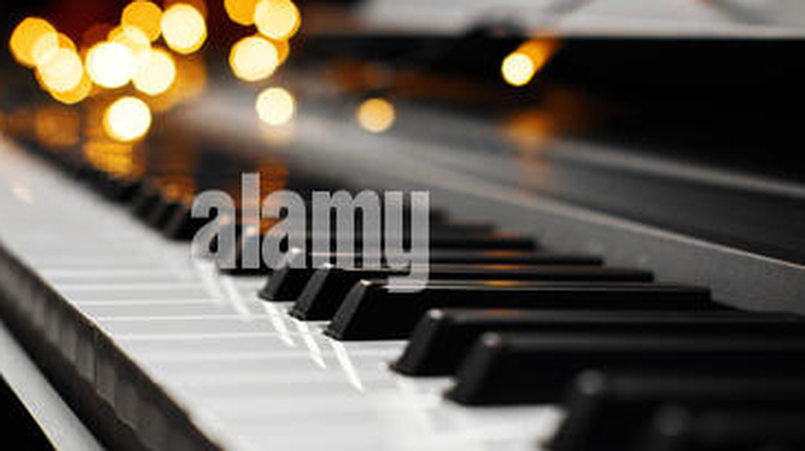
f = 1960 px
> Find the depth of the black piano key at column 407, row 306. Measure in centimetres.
42.3 cm.
